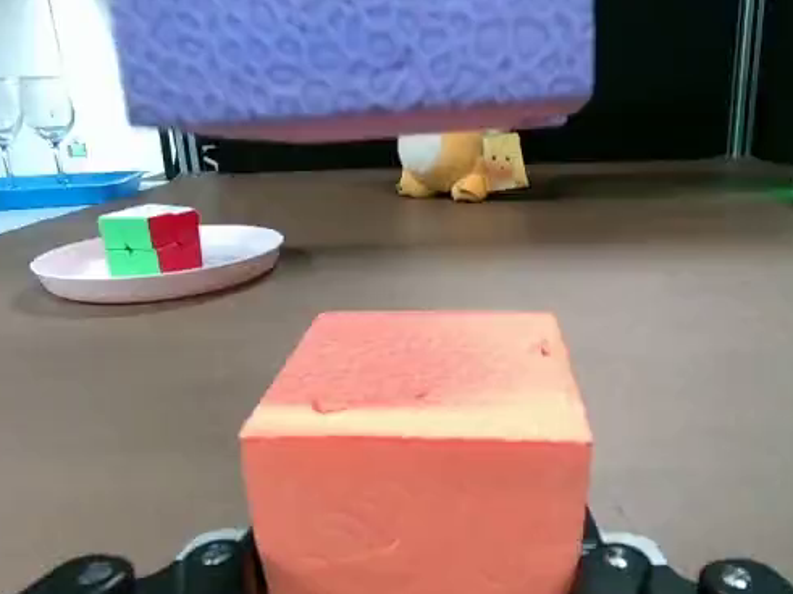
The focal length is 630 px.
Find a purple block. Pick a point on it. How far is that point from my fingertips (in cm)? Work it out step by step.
Where the fingertips would meet: pixel (436, 493), depth ≈ 15.6 cm
Purple block: pixel (348, 5), depth ≈ 7.8 cm
Forward = object depth - fingertip depth = 7.8 - 15.6 = -7.8 cm
Right of the fingertips ≈ -0.7 cm
Down from the fingertips ≈ -8.6 cm
Distance = √(forward² + right² + down²) = √((-7.8)² + (-0.7)² + (-8.6)²) = 11.6 cm
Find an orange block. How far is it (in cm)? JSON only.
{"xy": [419, 460], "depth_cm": 10.8}
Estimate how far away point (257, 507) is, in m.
0.111
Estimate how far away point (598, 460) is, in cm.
23.2
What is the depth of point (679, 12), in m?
1.262
